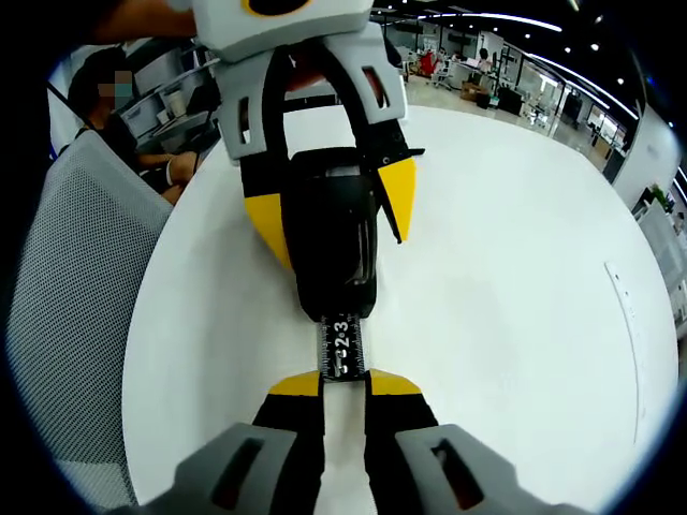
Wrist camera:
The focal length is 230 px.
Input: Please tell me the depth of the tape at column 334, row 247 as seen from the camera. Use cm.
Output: 10.2 cm
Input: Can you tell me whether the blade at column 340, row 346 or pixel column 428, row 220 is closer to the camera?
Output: the blade at column 340, row 346
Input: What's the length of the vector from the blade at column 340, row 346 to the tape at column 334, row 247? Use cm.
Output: 5.5 cm
